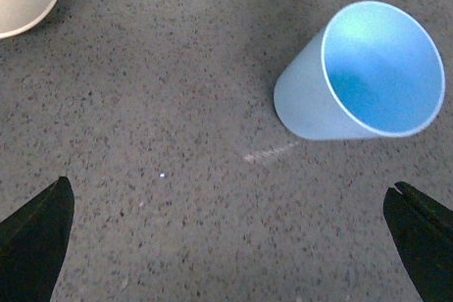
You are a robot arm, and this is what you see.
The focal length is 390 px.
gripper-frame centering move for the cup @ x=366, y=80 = Right by 10.9 cm / down by 4.3 cm.
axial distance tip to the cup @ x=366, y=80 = 15.9 cm.
